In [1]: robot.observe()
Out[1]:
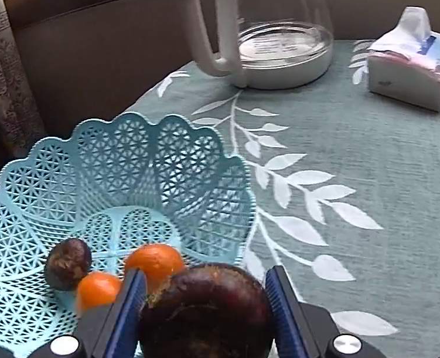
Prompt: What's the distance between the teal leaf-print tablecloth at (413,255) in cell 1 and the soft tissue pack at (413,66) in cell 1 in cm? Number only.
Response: 21.6

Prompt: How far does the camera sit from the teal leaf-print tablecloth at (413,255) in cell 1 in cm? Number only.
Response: 21.6

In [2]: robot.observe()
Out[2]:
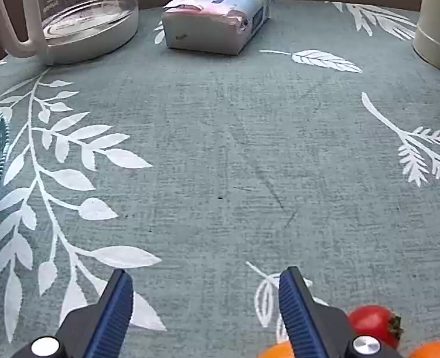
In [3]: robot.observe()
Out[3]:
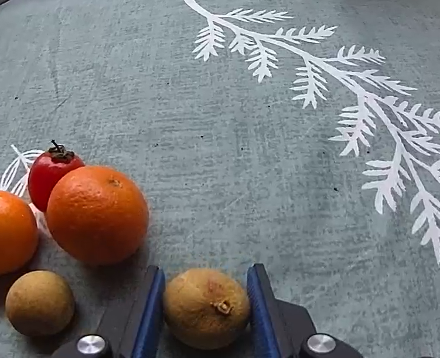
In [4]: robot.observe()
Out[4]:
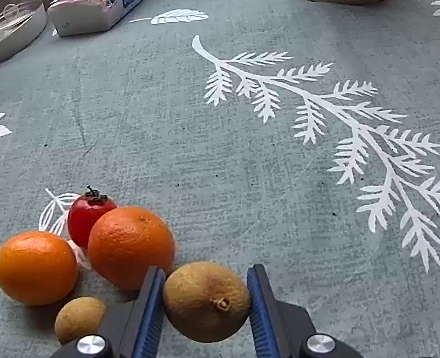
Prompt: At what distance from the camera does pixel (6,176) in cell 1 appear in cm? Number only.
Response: 26.6

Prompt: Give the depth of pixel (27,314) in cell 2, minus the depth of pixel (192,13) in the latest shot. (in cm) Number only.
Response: -19.5

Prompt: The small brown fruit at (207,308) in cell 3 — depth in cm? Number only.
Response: 10.3

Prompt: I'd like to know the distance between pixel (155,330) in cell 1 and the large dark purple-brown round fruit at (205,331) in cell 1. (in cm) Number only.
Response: 1.5

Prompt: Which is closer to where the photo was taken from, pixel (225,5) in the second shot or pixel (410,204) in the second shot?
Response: pixel (410,204) in the second shot

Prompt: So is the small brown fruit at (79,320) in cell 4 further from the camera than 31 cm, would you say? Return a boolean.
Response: False

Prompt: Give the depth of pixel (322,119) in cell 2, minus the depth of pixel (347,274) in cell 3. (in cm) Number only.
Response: 15.3

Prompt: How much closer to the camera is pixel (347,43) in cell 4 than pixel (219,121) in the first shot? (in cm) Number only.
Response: 10.4

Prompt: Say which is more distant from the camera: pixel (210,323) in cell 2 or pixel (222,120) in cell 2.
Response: pixel (222,120) in cell 2

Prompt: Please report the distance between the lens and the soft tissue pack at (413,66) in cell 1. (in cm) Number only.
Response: 32.9

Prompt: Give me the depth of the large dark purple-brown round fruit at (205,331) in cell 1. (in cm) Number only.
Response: 9.3

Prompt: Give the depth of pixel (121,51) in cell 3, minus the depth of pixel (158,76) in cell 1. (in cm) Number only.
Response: -54.7

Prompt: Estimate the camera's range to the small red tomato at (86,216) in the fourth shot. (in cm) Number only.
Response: 17.0

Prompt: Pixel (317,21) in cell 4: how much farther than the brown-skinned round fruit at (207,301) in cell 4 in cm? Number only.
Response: 20.6

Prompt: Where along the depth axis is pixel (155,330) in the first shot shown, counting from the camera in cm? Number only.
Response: 9.6

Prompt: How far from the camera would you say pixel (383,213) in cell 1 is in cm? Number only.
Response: 24.8

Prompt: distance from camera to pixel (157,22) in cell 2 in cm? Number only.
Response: 47.2

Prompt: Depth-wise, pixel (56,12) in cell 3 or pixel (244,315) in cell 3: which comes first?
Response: pixel (244,315) in cell 3

